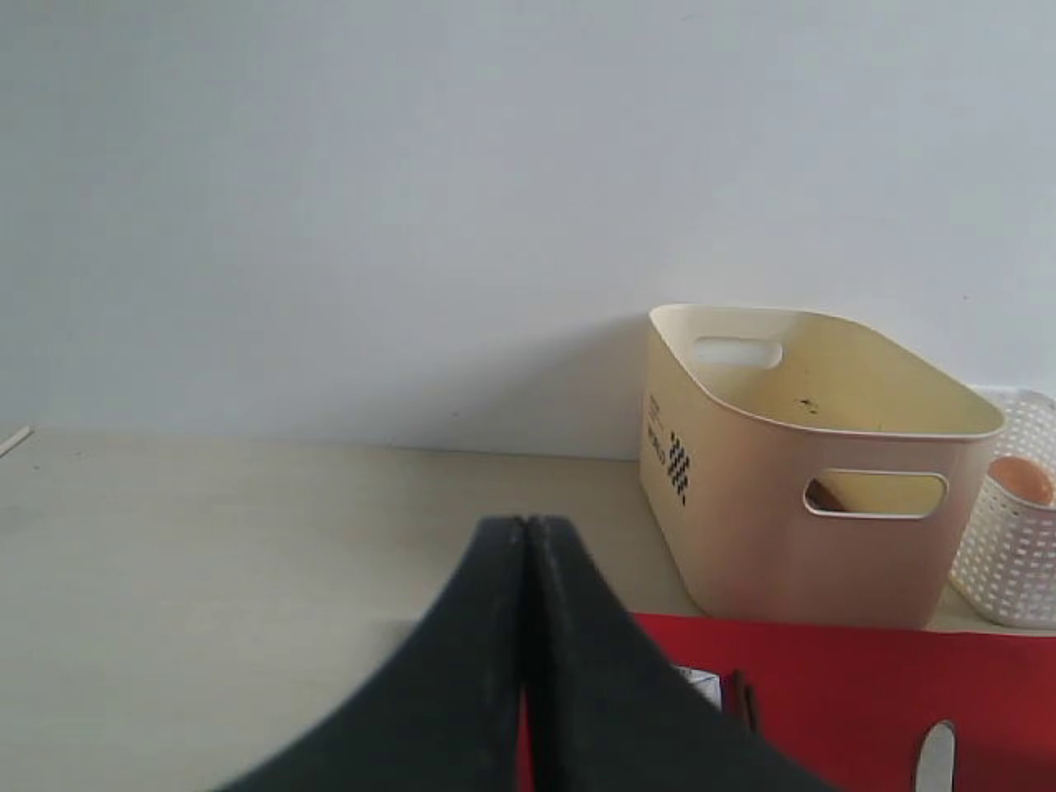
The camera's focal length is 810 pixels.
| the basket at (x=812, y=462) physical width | 23.1 cm |
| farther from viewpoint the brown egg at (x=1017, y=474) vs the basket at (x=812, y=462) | the brown egg |
